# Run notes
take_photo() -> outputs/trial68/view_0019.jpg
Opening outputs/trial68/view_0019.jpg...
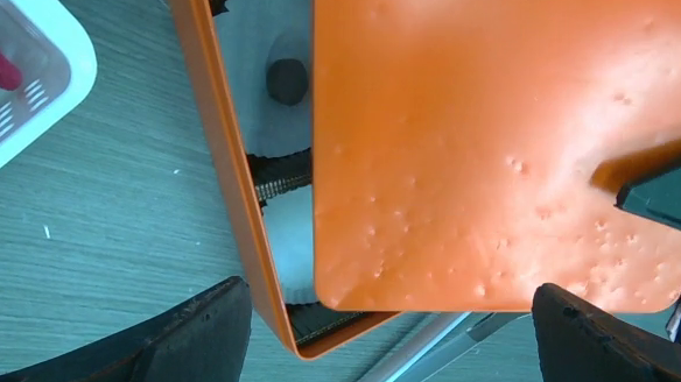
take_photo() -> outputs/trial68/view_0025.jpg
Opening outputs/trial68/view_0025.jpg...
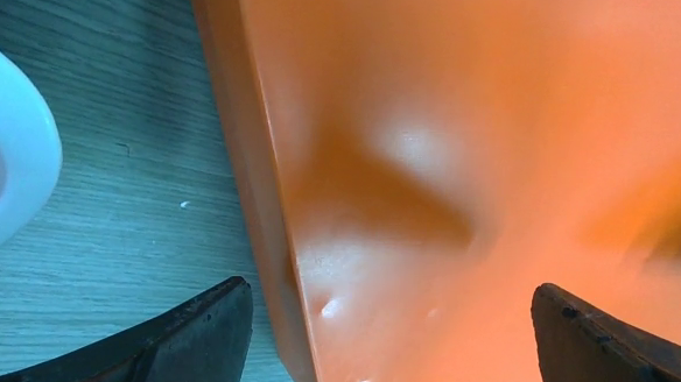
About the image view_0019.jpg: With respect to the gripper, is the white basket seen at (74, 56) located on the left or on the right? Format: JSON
{"result": "left"}
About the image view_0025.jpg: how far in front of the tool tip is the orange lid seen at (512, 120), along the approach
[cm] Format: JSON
{"result_cm": 3.6}
